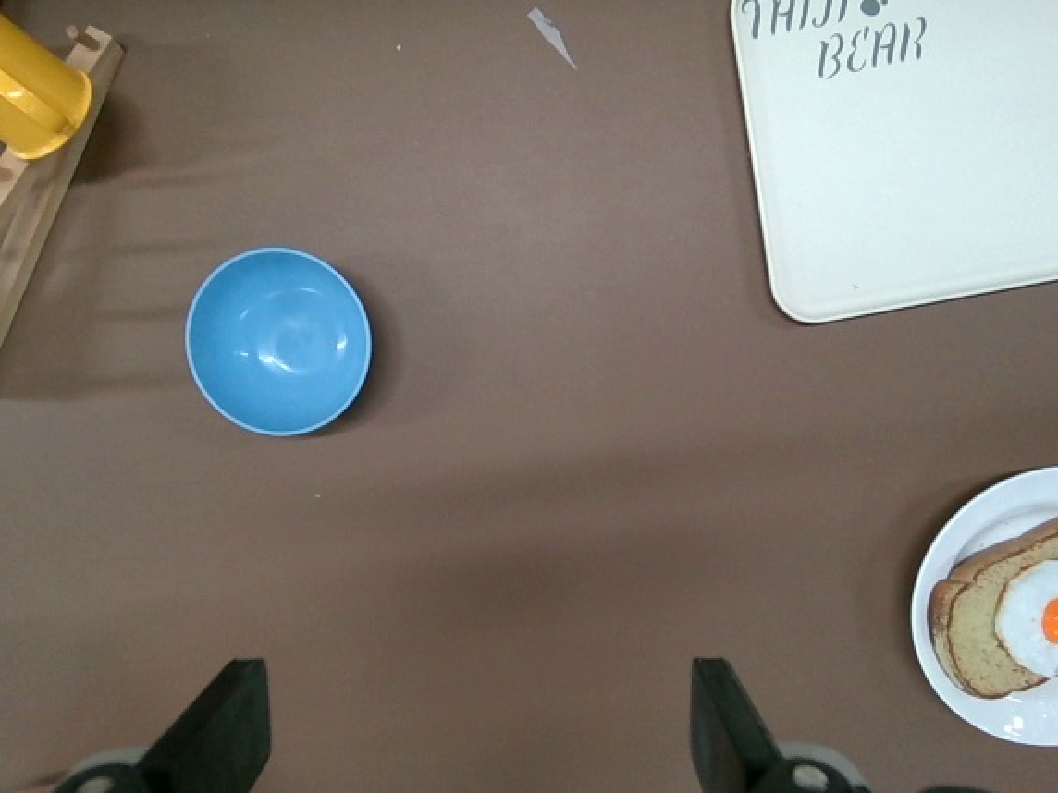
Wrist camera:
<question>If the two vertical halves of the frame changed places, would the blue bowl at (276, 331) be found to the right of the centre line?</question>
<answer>yes</answer>
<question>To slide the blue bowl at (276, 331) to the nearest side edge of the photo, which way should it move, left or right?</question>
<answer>left</answer>
